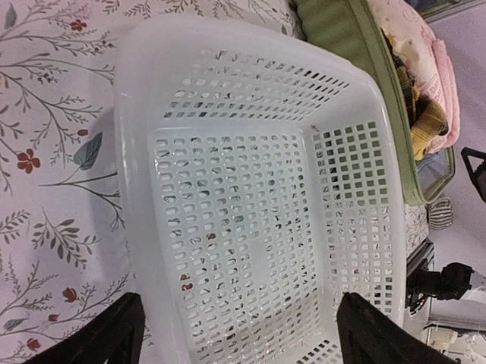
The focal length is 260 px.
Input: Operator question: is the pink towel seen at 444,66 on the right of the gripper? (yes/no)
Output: Yes
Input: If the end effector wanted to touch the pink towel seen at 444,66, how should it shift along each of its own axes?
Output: Right: 286 millimetres / up: 117 millimetres / forward: 243 millimetres
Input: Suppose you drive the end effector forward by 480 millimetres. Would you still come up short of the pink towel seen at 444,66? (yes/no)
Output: No
